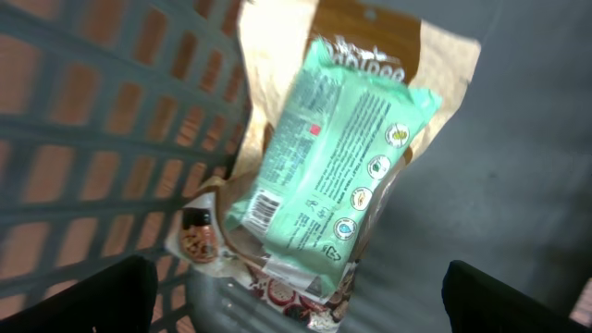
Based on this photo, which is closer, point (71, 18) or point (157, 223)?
point (71, 18)

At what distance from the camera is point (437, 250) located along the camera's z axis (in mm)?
202

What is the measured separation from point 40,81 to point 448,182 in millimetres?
222

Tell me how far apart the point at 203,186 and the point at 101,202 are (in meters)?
0.071

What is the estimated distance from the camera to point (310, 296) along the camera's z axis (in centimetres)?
20.1

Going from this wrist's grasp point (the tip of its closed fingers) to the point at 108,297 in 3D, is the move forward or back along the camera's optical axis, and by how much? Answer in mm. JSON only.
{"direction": "back", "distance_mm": 20}

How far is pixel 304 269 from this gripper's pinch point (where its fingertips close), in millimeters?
98

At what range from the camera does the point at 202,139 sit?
0.644 ft

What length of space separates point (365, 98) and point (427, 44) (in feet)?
0.225

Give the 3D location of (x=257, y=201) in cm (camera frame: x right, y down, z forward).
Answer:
(-2.3, 2.0, 17.5)

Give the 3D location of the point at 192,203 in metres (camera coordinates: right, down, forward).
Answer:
(-0.073, 0.026, 0.211)

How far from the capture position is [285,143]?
17.2 cm

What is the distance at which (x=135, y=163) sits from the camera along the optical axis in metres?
0.160

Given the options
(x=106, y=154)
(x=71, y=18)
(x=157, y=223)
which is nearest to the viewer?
(x=71, y=18)

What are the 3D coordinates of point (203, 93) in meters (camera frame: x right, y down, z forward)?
(-0.057, -0.045, 0.182)

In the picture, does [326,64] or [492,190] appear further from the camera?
[492,190]

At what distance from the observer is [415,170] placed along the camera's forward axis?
208mm

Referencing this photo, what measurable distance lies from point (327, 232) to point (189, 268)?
0.131 meters

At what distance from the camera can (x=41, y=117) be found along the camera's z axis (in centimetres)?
11.6

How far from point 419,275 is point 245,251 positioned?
4.71 inches

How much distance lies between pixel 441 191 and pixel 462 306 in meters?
0.130

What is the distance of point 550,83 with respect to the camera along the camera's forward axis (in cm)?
18.6

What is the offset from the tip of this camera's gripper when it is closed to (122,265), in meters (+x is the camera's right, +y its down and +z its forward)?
(-0.048, -0.006, -0.012)

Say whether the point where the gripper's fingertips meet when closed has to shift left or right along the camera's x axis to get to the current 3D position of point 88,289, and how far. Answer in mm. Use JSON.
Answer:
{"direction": "left", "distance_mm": 48}

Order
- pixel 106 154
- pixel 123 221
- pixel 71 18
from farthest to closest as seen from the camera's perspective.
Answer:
pixel 123 221 > pixel 106 154 > pixel 71 18

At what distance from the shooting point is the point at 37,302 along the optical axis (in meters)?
0.141

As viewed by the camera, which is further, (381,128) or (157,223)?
(157,223)
